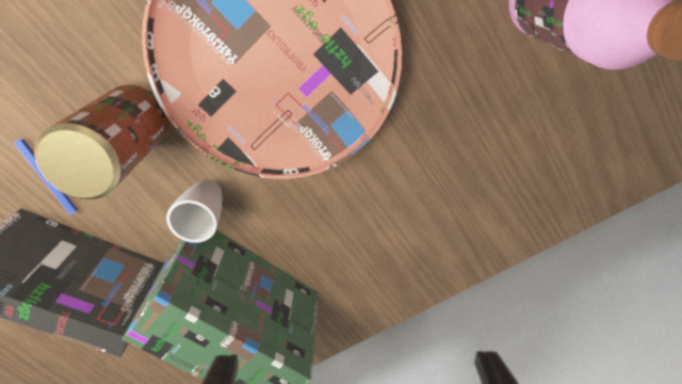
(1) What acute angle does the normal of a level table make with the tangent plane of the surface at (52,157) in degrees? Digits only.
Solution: 90
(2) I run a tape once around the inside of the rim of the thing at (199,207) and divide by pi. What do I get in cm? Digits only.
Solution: 4.3
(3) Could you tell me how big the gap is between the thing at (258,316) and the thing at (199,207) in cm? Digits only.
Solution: 1.3
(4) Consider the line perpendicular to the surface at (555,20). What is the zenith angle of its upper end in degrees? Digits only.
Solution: 90
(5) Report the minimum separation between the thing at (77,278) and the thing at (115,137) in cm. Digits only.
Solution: 13.5
